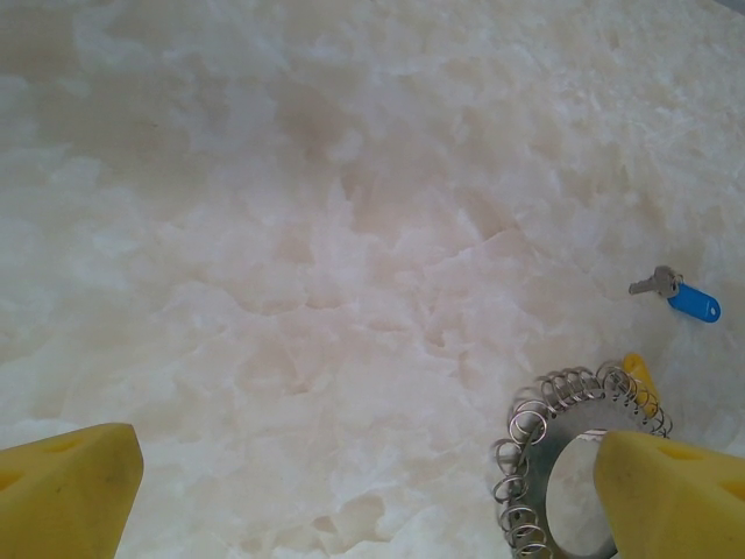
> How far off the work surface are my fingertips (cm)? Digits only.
14.5
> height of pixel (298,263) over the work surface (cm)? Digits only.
0.0
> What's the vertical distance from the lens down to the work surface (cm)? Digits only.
23.4
